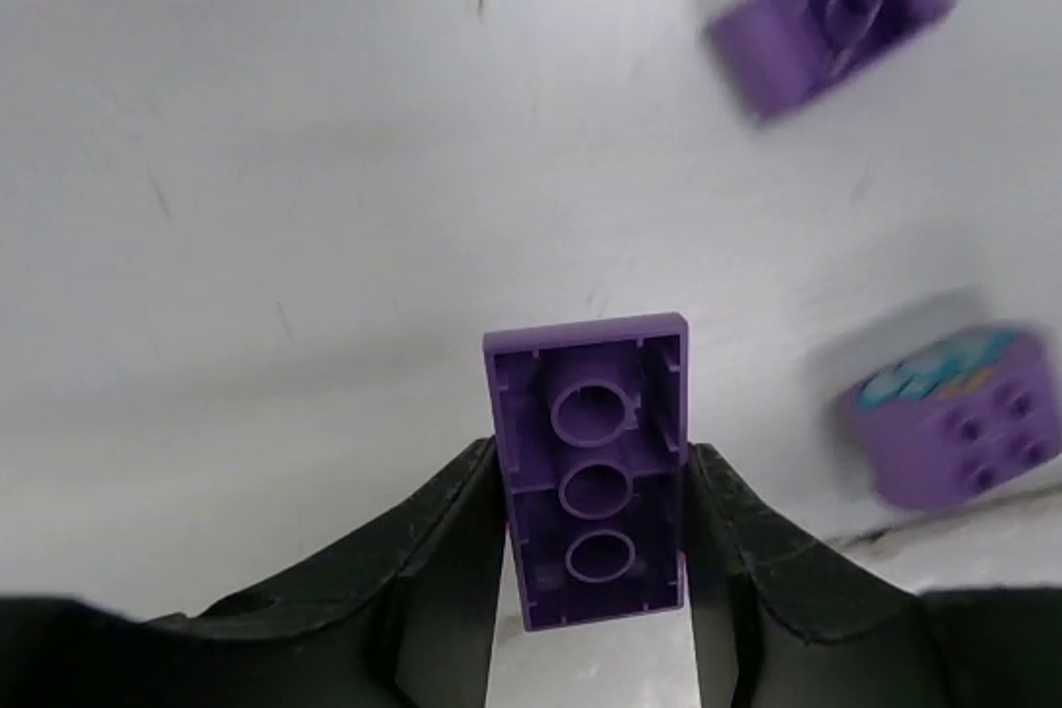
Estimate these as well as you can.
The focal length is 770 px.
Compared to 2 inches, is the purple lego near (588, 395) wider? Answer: No.
